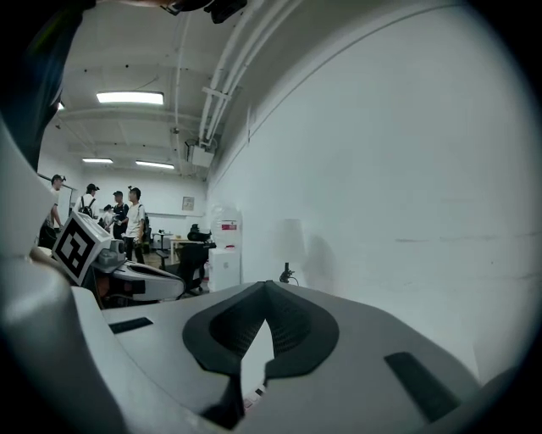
What is the distance between the camera and point <216, 157>? Answer: approx. 336 cm
What is the distance between the camera and point <322, 132>? Answer: approx. 56 cm
What is the distance between the camera and point <245, 103>? Answer: approx. 178 cm
What is the distance between the camera and point <223, 248>? Answer: approx. 129 cm
